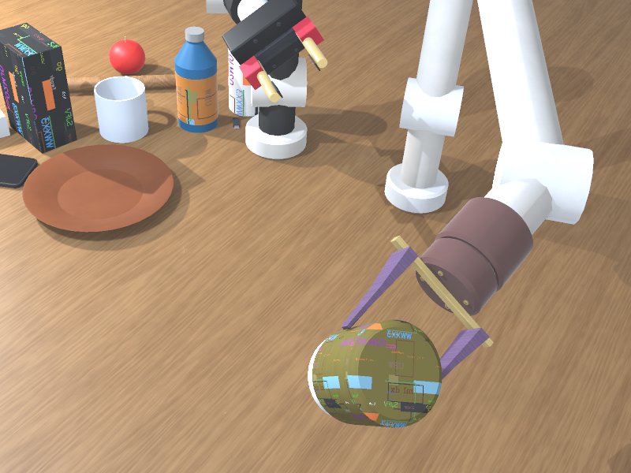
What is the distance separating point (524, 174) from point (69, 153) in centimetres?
75.9

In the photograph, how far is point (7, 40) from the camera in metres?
1.127

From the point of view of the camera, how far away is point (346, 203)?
1.149m

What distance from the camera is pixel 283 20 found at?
890 millimetres

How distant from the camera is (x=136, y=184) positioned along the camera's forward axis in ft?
3.756

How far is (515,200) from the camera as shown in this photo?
2.199 feet

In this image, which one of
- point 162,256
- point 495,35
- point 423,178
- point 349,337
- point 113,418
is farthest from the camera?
point 423,178

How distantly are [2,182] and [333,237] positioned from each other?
502mm

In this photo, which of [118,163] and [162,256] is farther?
[118,163]

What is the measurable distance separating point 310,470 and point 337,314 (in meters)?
0.232

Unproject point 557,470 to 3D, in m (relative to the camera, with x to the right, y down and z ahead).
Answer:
(0.262, 0.254, 0.813)

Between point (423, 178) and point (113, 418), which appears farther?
point (423, 178)

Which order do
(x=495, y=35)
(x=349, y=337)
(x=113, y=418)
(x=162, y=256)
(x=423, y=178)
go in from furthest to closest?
(x=423, y=178) → (x=162, y=256) → (x=113, y=418) → (x=495, y=35) → (x=349, y=337)

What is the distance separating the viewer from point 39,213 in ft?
3.475

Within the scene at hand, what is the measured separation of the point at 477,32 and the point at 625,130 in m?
0.433

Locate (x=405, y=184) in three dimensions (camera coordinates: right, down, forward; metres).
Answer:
(0.137, -0.078, 1.137)

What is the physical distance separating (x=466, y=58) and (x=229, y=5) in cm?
72.5

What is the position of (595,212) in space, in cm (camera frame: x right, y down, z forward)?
(43.8, -3.8, 117.4)

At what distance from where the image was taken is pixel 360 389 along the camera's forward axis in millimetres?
553

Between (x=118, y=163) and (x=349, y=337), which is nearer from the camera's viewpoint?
(x=349, y=337)

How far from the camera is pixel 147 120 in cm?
125.3

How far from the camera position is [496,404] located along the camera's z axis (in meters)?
0.876

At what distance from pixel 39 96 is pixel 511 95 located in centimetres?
73.8
